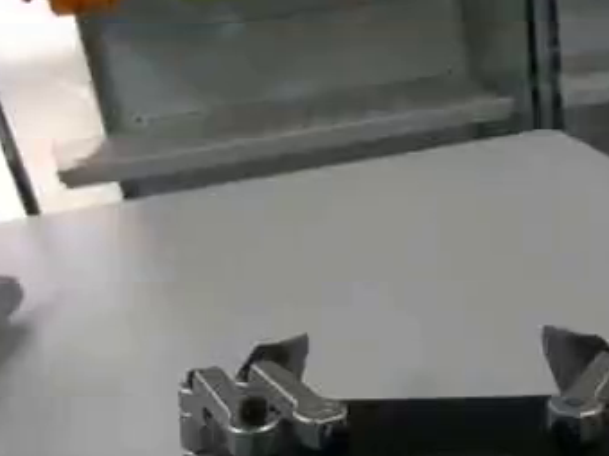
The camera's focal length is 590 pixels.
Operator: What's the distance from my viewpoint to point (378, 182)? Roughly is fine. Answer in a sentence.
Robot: From the viewpoint of this photo, point (378, 182) is 23 in away.
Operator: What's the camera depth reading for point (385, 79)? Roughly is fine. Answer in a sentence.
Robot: The distance from the camera to point (385, 79) comes out to 60 in.
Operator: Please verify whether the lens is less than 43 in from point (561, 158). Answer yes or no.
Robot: yes
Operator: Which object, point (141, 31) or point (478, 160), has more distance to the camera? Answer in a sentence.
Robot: Of point (141, 31) and point (478, 160), the more remote from the camera is point (141, 31).
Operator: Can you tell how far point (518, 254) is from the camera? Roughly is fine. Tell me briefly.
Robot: Point (518, 254) is at a depth of 15 in.
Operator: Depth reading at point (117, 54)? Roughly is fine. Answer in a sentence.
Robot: In this image, the depth of point (117, 54) is roughly 61 in.
